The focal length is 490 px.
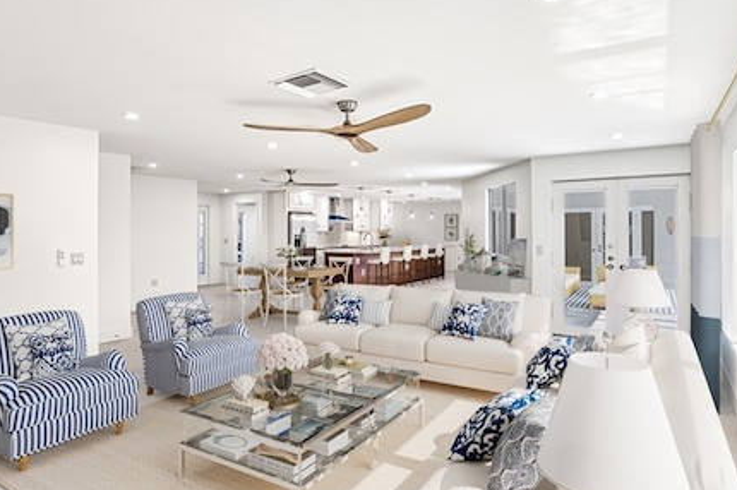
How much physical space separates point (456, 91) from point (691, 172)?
11.7ft

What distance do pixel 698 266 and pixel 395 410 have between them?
3.45 metres

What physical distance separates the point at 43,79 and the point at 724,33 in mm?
4113

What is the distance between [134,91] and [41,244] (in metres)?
2.05

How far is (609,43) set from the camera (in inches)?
105

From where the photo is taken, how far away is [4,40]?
252 centimetres

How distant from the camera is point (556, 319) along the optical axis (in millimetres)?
6754

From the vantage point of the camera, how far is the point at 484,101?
3862 mm

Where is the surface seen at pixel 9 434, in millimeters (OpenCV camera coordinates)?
(-2131, 1118, 2825)

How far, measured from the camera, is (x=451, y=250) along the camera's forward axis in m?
15.9

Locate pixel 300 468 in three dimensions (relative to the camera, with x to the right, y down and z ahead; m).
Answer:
(-0.35, 1.14, 2.52)

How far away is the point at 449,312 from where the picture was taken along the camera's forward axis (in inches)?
188

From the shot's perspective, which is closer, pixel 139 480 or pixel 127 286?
pixel 139 480

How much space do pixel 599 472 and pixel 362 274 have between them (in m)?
9.81

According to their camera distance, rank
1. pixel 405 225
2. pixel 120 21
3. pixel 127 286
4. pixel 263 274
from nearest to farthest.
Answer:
1. pixel 120 21
2. pixel 127 286
3. pixel 263 274
4. pixel 405 225

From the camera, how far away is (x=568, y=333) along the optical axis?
672cm

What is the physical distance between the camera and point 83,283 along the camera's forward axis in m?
4.85

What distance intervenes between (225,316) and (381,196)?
698 centimetres

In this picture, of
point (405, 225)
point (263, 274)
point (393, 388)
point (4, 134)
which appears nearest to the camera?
point (393, 388)

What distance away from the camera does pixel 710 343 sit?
4572 millimetres

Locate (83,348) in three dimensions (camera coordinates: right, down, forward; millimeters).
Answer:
(-2200, 793, 3670)

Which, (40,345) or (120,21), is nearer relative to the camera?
(120,21)

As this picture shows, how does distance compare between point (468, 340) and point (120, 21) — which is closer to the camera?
point (120, 21)
